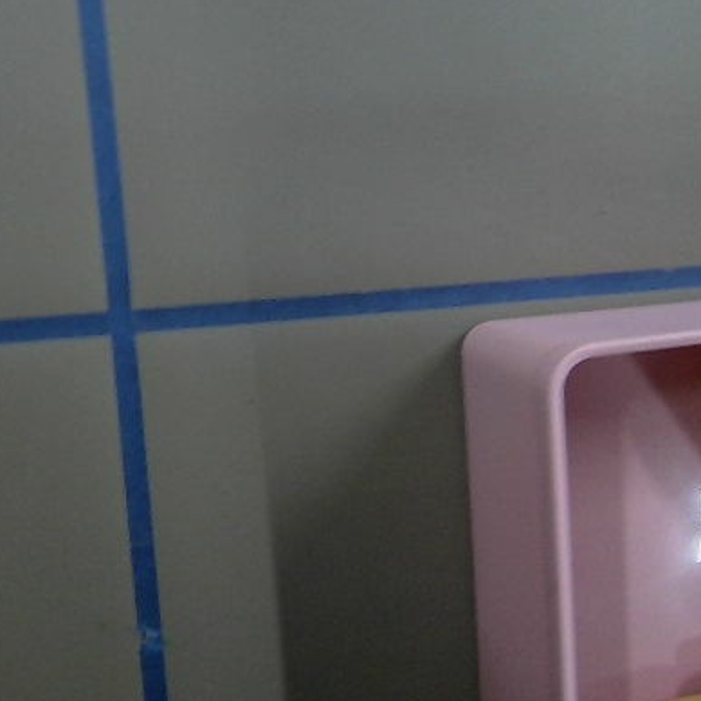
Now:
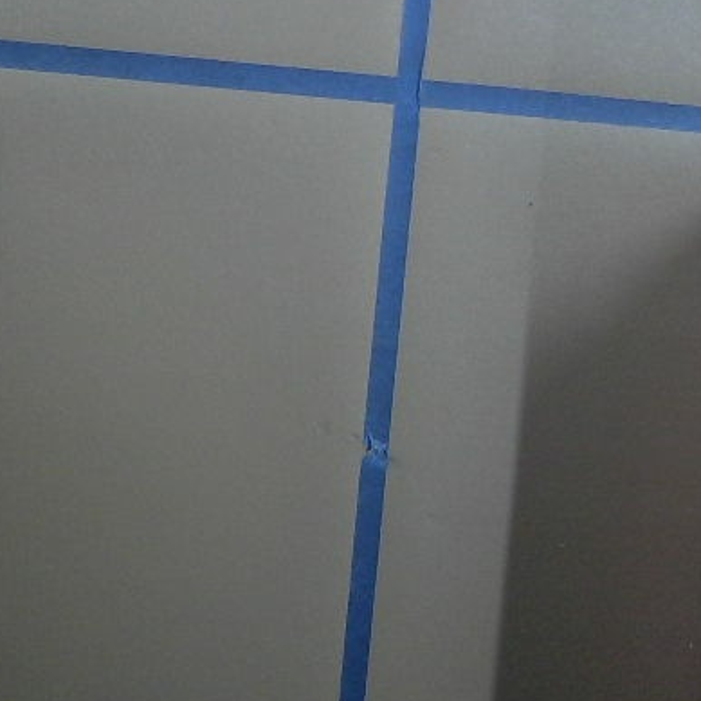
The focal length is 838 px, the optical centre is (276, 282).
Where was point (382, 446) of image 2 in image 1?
[156, 632]
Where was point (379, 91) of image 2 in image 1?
[94, 326]
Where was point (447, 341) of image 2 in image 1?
[197, 532]
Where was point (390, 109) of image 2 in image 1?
[107, 339]
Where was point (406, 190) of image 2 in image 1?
[136, 408]
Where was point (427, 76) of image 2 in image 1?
[136, 307]
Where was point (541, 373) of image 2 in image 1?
[286, 543]
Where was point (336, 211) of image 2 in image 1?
[74, 439]
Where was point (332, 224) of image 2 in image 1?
[73, 451]
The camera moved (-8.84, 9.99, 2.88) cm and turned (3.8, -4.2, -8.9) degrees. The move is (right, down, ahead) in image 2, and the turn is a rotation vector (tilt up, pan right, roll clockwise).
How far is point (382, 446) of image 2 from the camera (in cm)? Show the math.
In image 1: (156, 632)
Lens distortion: small
Without the rotation = (156, 632) rotated by (-3.8, 4.2, 8.9) degrees = (157, 676)
Disparity in y = 676 - 446 = 230 px
Pixels from centre = 676 - 282 = 394 px
Depth = (focal length * move down - pixels from centre * move ahead) / disparity = (838 * 9.99 - 394 * 2.88) / 230 = (8371.62 - 1134.72) / 230 = 7236.9 / 230 = 31.5 cm
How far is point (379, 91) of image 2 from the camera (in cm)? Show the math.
In image 1: (94, 326)
Lens distortion: small
Without the rotation = (94, 326) rotated by (-3.8, 4.2, 8.9) degrees = (148, 357)
Disparity in y = 357 - 91 = 266 px
Pixels from centre = 357 - 282 = 75 px
Depth = (focal length * move down - pixels from centre * move ahead) / disparity = (838 * 9.99 - 75 * 2.88) / 266 = (8371.62 - 216) / 266 = 8155.62 / 266 = 30.7 cm
